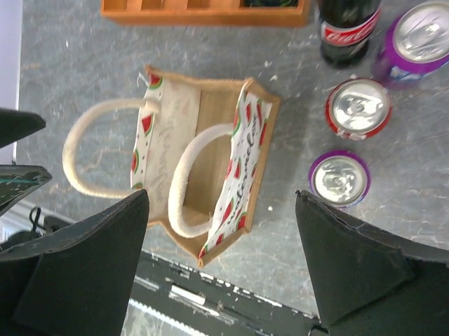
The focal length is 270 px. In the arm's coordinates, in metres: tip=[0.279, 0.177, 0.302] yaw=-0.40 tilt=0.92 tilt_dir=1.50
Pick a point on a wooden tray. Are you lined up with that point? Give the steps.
Wooden tray: at (125, 12)
Where the gripper would land, going straight down: (297, 172)
Offset right in the image ≈ -0.270 m
Offset up in the image ≈ 0.266 m
Image right, in the arm's axes = (cos(yaw), sin(yaw)) = (cos(-0.40), sin(-0.40)) = (0.921, -0.389)
Image up, in the arm's axes = (-sin(yaw), cos(yaw)) = (0.389, 0.921)
Move = offset right × image right + offset up × image up = -0.270 × (0.921, -0.389) + 0.266 × (0.389, 0.921) = (-0.145, 0.350) m
New position = tip + move = (0.279, 0.177) + (-0.145, 0.350) = (0.134, 0.527) m
Length of the move = √((-0.145)² + 0.350²) = 0.379 m
Lined up (within 0.02 m)? 0.379 ≥ 0.02, so no
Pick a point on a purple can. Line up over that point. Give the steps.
Purple can: at (339, 174)
Where the gripper would land, going straight down: (297, 172)
Offset right in the image ≈ 0.060 m
Offset up in the image ≈ 0.005 m
Image right, in the arm's axes = (cos(yaw), sin(yaw)) = (cos(-0.40), sin(-0.40)) = (0.921, -0.389)
Image up, in the arm's axes = (-sin(yaw), cos(yaw)) = (0.389, 0.921)
Move = offset right × image right + offset up × image up = 0.060 × (0.921, -0.389) + 0.005 × (0.389, 0.921) = (0.057, -0.019) m
New position = tip + move = (0.279, 0.177) + (0.057, -0.019) = (0.336, 0.158) m
Length of the move = √(0.057² + (-0.019)²) = 0.060 m
Lined up before the move (within 0.02 m)? 0.060 ≥ 0.02, so no
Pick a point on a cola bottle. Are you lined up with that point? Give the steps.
Cola bottle: at (346, 22)
Where the gripper would land, going straight down: (297, 172)
Offset right in the image ≈ 0.065 m
Offset up in the image ≈ 0.142 m
Image right, in the arm's axes = (cos(yaw), sin(yaw)) = (cos(-0.40), sin(-0.40)) = (0.921, -0.389)
Image up, in the arm's axes = (-sin(yaw), cos(yaw)) = (0.389, 0.921)
Move = offset right × image right + offset up × image up = 0.065 × (0.921, -0.389) + 0.142 × (0.389, 0.921) = (0.115, 0.105) m
New position = tip + move = (0.279, 0.177) + (0.115, 0.105) = (0.394, 0.282) m
Length of the move = √(0.115² + 0.105²) = 0.156 m
Lined up (within 0.02 m)? 0.156 ≥ 0.02, so no
